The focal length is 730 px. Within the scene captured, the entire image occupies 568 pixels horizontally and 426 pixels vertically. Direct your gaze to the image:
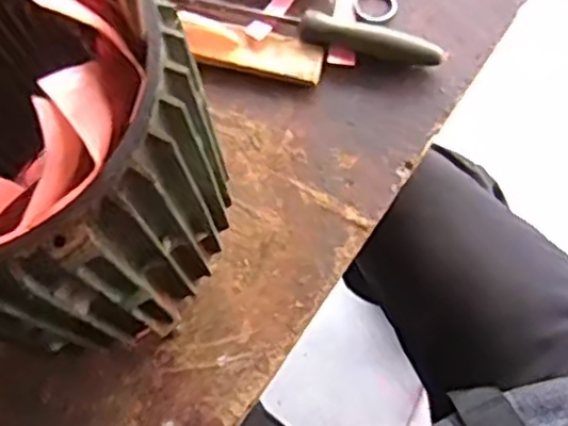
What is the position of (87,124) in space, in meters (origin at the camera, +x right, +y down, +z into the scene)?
(-0.074, -0.034, 0.271)

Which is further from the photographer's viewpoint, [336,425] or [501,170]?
[336,425]

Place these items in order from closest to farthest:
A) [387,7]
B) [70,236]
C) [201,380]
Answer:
[70,236] < [201,380] < [387,7]

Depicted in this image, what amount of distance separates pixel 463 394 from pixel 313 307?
0.431 ft

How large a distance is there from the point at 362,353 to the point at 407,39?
1.996ft

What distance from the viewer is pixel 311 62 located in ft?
1.741

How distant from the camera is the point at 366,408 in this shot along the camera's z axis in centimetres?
102.3

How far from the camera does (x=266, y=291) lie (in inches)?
19.54

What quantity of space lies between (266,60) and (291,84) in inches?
1.02

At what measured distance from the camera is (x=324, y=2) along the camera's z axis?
565 millimetres

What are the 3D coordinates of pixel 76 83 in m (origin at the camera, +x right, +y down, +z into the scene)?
(-0.080, -0.050, 0.278)

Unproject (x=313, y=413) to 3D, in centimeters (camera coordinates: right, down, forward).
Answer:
(4.1, 27.8, 104.9)

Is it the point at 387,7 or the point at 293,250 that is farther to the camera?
the point at 387,7

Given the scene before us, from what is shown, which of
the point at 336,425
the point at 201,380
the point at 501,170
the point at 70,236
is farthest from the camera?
the point at 336,425

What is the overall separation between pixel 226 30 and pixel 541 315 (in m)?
0.317

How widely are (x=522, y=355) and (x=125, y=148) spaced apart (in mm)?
380

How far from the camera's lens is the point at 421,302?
0.601 m

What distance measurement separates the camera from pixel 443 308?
23.17 inches

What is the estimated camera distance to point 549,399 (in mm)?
516

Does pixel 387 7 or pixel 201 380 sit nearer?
pixel 201 380

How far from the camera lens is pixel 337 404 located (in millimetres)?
1041

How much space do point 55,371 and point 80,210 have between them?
0.259 meters

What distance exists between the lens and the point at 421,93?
527 mm
